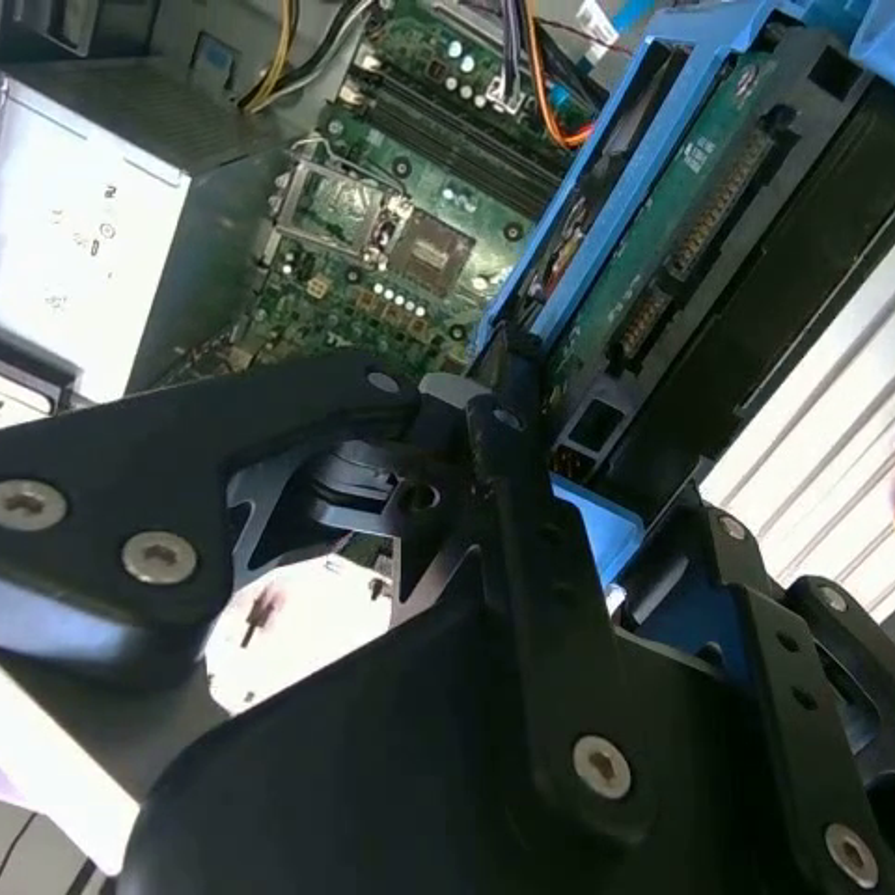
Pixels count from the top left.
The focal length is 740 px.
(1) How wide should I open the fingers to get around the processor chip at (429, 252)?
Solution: Around 4.2 cm
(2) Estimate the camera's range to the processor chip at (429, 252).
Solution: Around 45.6 cm
